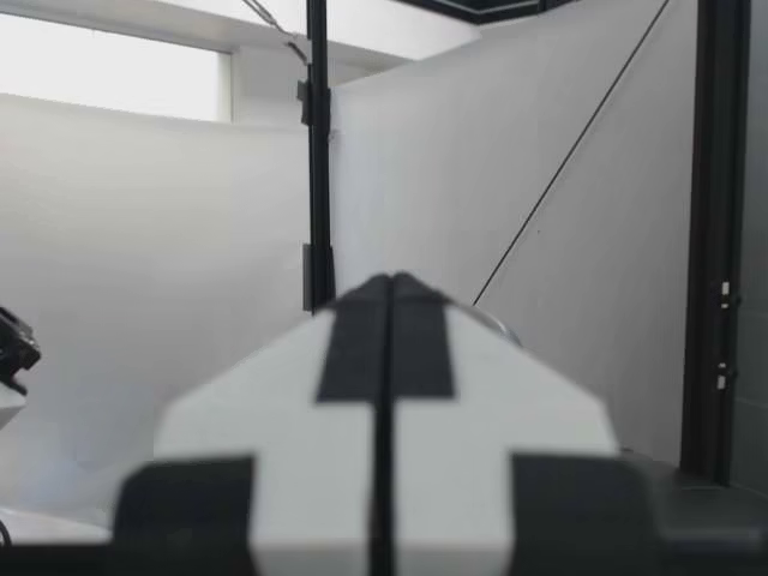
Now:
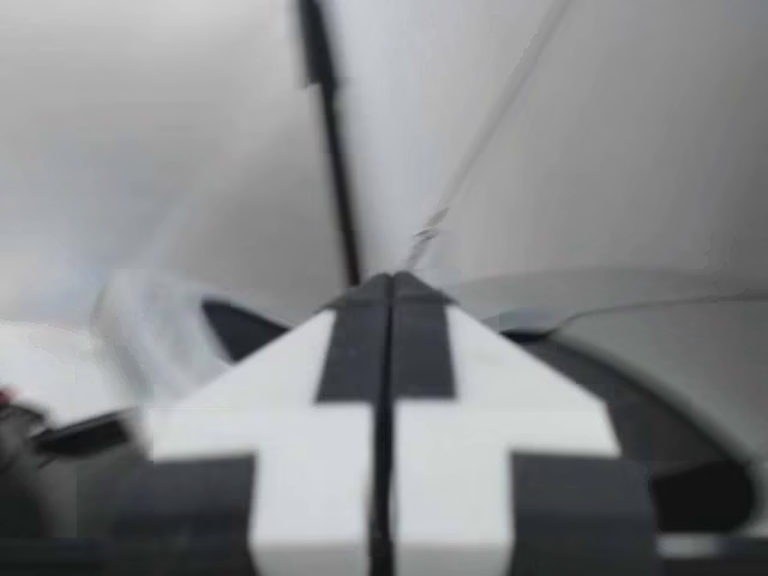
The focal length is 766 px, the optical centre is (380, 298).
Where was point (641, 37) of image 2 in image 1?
[544, 285]
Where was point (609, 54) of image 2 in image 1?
[524, 296]
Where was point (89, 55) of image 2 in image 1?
[121, 276]
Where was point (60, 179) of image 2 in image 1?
[72, 376]
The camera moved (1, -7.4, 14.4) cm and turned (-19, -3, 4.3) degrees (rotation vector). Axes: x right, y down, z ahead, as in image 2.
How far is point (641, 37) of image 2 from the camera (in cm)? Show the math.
Same point in image 1: (544, 285)
Lens distortion: small
Corrected for the turn = (544, 285) rotated by (19, 3, -4.3) degrees = (588, 2)
Shift in x = 588 - 641 = -53 px
Pixels from centre = 588 - 380 = 208 px
Depth = (focal length * move right - pixels from centre * move ahead) / shift = (766 * 1 - 208 * 14.4) / (-53) = (766 - 2995.2) / (-53) = -2229.2 / (-53) = 42.1 cm
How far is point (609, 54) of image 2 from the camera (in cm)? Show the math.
Same point in image 1: (524, 296)
Lens distortion: small
Corrected for the turn = (524, 296) rotated by (19, 3, -4.3) degrees = (566, 17)
Shift in x = 566 - 609 = -43 px
Pixels from centre = 566 - 380 = 186 px
Depth = (focal length * move right - pixels from centre * move ahead) / shift = (766 * 1 - 186 * 14.4) / (-43) = (766 - 2678.4) / (-43) = -1912.4 / (-43) = 44.5 cm
